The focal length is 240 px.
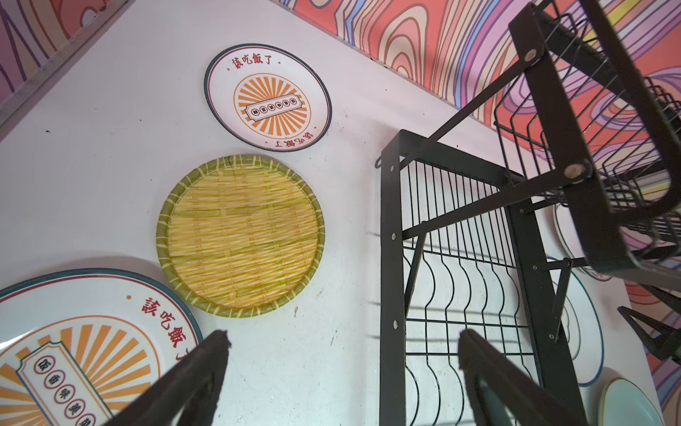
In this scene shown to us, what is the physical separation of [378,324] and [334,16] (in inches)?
20.87

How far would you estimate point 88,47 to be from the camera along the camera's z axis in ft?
0.964

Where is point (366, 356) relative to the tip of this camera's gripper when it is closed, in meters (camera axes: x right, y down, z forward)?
(0.031, 0.122, 0.205)

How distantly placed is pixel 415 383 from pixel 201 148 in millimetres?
392

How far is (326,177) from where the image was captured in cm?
36.1

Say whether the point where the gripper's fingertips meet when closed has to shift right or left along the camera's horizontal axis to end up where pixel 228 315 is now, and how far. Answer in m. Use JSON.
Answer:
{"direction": "left", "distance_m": 0.114}

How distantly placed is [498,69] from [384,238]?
44.6cm

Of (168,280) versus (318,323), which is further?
(318,323)

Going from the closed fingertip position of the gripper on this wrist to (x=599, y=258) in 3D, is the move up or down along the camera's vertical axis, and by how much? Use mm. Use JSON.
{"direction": "up", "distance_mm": 26}

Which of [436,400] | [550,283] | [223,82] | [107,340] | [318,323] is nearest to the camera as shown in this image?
[107,340]

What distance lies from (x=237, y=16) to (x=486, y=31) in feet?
1.480

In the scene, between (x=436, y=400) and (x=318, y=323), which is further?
(x=436, y=400)

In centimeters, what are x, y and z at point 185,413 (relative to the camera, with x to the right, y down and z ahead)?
(-5.1, 6.2, 7.7)

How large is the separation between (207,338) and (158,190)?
254 mm

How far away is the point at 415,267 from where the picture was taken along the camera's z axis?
0.269 meters

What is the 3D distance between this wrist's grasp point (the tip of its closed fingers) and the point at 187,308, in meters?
0.205

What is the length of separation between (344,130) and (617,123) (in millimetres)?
655

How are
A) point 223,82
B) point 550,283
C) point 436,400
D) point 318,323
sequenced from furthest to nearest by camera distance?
point 550,283 → point 223,82 → point 436,400 → point 318,323

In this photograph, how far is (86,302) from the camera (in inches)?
8.34

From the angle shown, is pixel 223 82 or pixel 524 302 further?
pixel 524 302

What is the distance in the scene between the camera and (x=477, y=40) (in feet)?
1.528

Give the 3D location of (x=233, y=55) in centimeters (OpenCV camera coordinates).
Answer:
(-16.0, -21.1, 35.0)

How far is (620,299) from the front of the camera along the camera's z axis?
0.552 meters

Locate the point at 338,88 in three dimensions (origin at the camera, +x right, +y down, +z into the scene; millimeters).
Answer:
(-8, -204, 429)

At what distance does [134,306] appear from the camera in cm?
22.3

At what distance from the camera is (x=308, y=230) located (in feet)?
1.001

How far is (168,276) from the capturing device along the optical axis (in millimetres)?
232
